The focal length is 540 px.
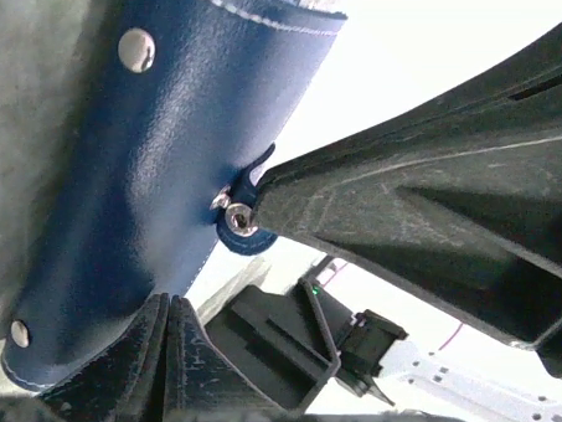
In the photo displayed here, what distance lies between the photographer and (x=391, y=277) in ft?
0.48

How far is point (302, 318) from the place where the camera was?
359mm

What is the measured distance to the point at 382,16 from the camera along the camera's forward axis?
24.1 cm

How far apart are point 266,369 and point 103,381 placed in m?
0.26

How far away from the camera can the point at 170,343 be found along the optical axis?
0.335 feet

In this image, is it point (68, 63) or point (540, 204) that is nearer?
point (68, 63)

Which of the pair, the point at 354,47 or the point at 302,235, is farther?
the point at 354,47

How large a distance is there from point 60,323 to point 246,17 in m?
0.08

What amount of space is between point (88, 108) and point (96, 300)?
0.04 metres

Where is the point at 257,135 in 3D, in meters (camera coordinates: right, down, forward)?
(-0.006, -0.017, 0.128)

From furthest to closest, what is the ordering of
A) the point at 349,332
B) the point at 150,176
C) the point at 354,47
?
the point at 349,332 → the point at 354,47 → the point at 150,176

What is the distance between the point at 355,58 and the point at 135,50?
0.554ft

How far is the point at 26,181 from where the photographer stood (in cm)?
10.1

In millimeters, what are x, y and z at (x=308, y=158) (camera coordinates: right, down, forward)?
(6, -13, 138)

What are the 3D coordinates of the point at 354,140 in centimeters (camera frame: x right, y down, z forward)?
(1.7, -1.7, 13.8)

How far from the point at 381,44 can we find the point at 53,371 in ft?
0.70

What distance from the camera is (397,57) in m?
0.31

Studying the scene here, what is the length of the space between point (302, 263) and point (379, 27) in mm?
307

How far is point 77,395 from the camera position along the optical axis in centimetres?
7.3

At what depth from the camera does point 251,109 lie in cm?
11.7

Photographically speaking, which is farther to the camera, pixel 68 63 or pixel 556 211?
pixel 556 211

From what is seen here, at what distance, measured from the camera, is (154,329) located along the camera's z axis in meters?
0.11

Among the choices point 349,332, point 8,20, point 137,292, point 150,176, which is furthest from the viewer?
point 349,332
